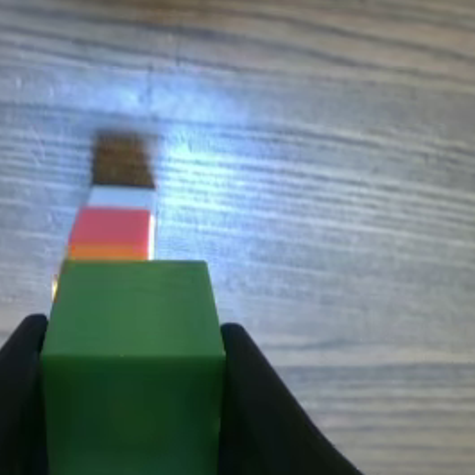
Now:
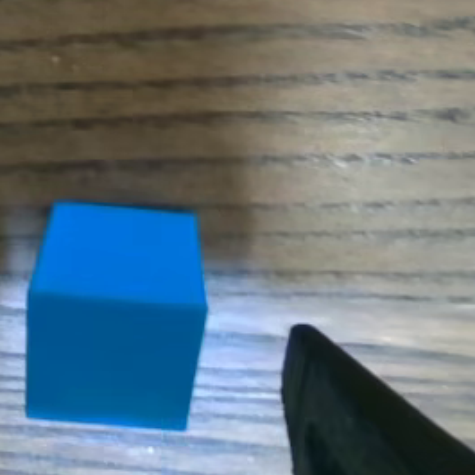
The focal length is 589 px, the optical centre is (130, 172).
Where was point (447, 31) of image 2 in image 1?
out of view
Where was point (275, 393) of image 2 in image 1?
out of view
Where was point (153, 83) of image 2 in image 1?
out of view
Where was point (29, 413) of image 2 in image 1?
on the gripper
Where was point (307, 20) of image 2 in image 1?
out of view
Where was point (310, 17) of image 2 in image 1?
out of view
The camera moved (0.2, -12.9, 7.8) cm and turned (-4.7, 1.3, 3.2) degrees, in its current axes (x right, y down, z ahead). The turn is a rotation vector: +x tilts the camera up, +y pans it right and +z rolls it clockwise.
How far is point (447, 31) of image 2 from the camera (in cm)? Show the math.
In image 1: out of view, so can't triangulate
Estimated depth ≈ 9.2 cm
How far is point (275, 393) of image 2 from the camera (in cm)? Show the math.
In image 1: out of view, so can't triangulate
Estimated depth ≈ 12.3 cm
